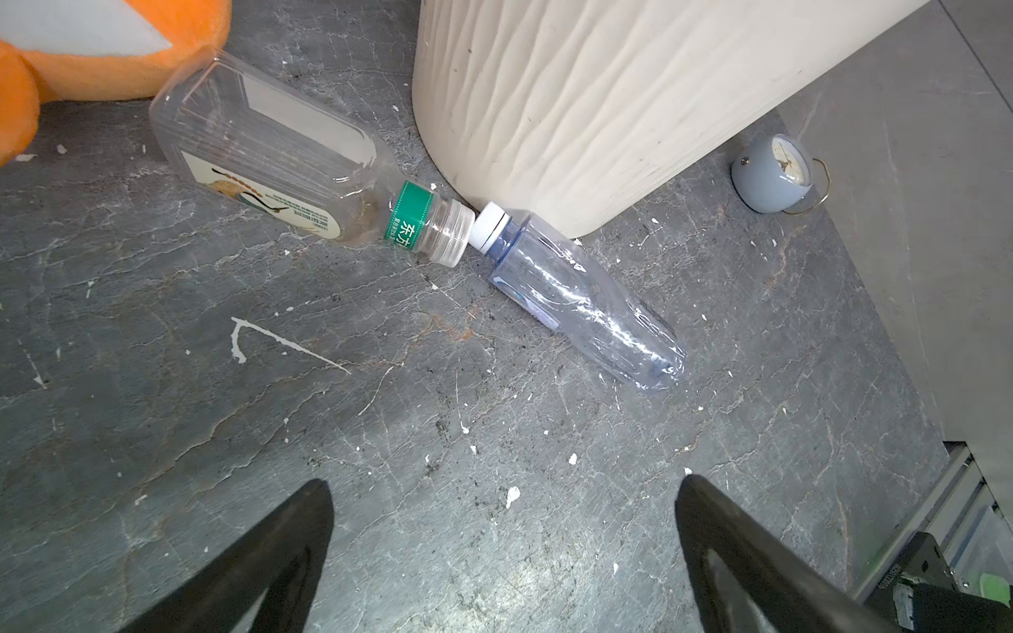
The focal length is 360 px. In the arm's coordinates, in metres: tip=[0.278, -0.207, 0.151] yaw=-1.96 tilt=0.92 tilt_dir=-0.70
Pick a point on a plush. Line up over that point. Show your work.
Plush: at (96, 31)
Where the gripper would land: (414, 479)
Gap right in the image ~ -0.167 m
Gap up in the image ~ 0.173 m
Image right, in the arm's axes = (cos(yaw), sin(yaw)) = (cos(-1.96), sin(-1.96)) = (-0.379, -0.925)
Image up, in the arm's axes = (-sin(yaw), cos(yaw)) = (0.925, -0.379)
Move = gap right * image right + gap up * image up = -0.167 * (-0.379, -0.925) + 0.173 * (0.925, -0.379) = (0.223, 0.089) m
Target = tip + move = (0.278, -0.207) + (0.223, 0.089) = (0.501, -0.118) m
Distance to move = sqrt(0.223**2 + 0.089**2) = 0.240 m
Lined up already (within 0.02 m)? 0.240 >= 0.02, so no
